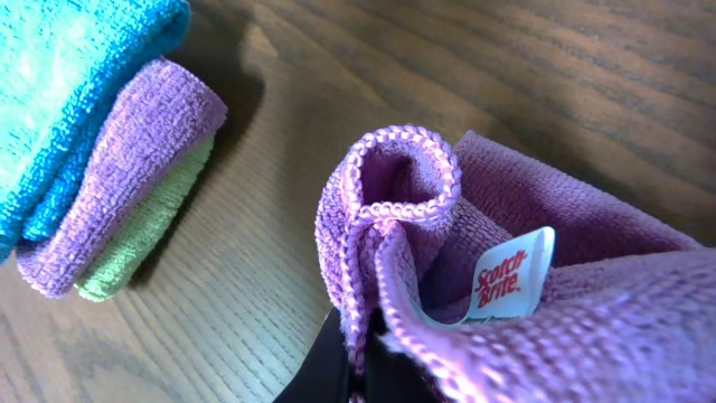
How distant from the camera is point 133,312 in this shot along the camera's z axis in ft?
0.686

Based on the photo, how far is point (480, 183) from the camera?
0.426 ft

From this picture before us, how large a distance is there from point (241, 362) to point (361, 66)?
159 mm

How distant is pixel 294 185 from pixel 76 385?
18.3 centimetres

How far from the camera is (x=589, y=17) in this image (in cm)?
14.9

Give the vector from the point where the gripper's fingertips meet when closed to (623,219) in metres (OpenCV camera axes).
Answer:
(0.080, -0.029, 0.012)

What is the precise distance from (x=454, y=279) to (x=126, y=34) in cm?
18.4

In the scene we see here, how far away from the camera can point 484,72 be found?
0.526 feet

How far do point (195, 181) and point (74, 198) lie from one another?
5.7 cm

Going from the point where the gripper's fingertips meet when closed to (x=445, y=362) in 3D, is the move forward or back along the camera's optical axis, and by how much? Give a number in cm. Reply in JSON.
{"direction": "back", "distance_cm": 3.7}

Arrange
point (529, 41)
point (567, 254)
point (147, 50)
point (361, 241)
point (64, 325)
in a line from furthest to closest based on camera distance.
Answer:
point (64, 325) > point (147, 50) > point (529, 41) > point (567, 254) > point (361, 241)

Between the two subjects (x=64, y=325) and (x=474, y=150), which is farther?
(x=64, y=325)

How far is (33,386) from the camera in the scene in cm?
22.9

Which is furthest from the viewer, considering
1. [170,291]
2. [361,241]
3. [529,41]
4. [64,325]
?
[64,325]

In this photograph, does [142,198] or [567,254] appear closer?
[567,254]

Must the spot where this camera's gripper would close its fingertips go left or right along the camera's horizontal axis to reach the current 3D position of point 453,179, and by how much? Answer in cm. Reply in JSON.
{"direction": "right", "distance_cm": 2.0}

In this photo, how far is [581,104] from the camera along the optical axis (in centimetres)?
14.3

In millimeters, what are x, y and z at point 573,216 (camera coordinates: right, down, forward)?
(68, 5, 112)

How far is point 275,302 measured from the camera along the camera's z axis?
0.176 m

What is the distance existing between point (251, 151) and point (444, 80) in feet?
0.353

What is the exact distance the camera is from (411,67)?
0.570 feet

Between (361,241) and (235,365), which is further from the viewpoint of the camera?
(235,365)

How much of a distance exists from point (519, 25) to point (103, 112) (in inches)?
7.66

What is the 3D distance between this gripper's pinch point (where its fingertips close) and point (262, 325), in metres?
0.097

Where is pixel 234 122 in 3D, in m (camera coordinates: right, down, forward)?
(-0.069, -0.044, 0.208)

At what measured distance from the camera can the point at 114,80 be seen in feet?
0.554

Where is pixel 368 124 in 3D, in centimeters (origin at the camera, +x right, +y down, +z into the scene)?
(0.7, -3.6, 17.6)
